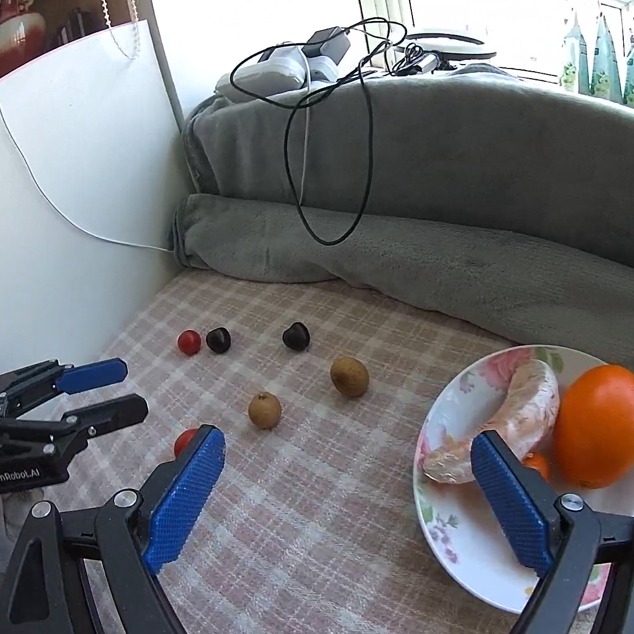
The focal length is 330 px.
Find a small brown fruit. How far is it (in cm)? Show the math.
Pixel: (349, 376)
Edges: (334, 361), (365, 392)
Size in the image = √((365 − 334)² + (392 − 361)²) = 44 px
Real size ≈ 3.2 cm
Depth = focal length × real size / size in the image = 330 × 3.2 / 44 = 24.0 cm
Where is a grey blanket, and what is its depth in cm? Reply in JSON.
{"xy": [523, 288], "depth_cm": 23.2}
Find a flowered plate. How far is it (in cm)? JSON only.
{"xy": [463, 533], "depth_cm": 14.9}
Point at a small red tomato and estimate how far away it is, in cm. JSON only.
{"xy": [187, 342], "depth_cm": 30.6}
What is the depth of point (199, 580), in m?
0.160
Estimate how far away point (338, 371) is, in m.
0.239
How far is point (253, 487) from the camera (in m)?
0.210
